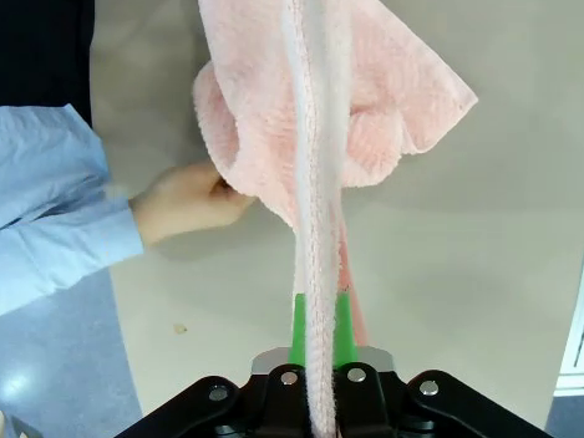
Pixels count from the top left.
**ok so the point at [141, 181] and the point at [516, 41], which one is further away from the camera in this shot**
The point at [141, 181].

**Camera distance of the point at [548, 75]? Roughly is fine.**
16 inches.

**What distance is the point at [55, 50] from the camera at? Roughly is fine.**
18 inches.

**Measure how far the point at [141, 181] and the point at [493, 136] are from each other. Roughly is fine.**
16 inches.

